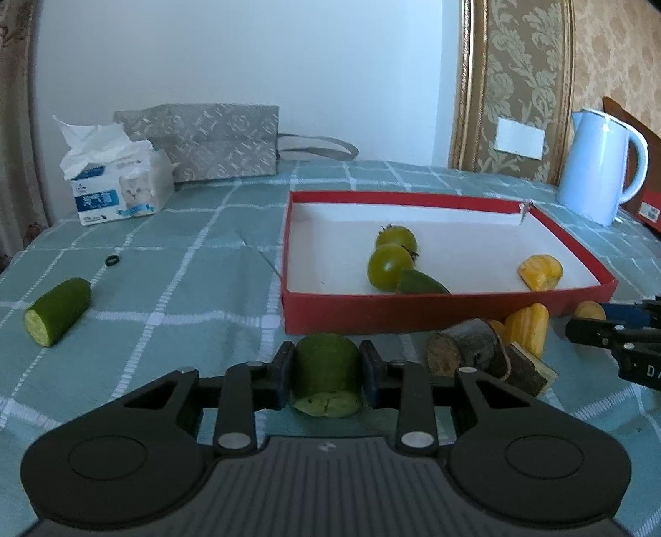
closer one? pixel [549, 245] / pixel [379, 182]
pixel [549, 245]

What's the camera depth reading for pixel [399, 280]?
approx. 8.2 inches

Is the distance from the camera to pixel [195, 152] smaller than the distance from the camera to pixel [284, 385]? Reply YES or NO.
NO

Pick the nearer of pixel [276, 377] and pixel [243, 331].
pixel [276, 377]

